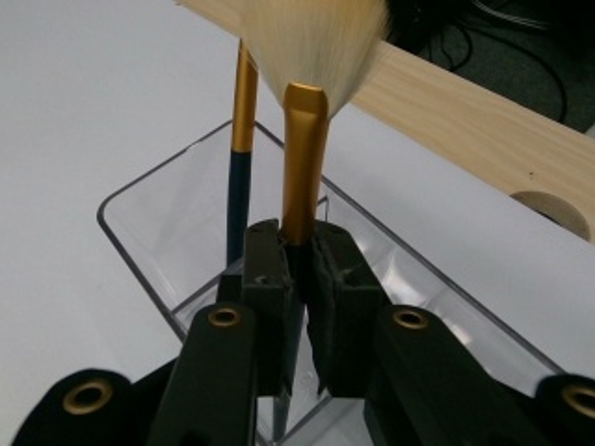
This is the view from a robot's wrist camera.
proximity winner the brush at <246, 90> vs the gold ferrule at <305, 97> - the gold ferrule
